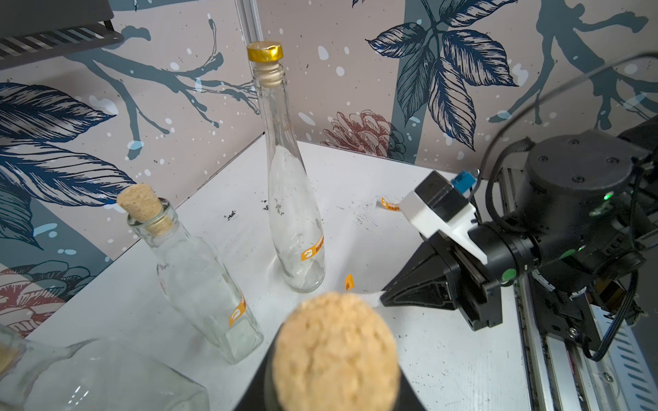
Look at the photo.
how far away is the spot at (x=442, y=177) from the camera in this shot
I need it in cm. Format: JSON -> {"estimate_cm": 19.6}
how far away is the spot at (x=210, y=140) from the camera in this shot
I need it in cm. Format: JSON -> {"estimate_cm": 64.8}
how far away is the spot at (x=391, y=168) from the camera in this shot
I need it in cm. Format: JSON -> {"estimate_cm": 63.2}
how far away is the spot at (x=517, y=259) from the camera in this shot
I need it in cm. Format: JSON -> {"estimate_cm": 22.2}
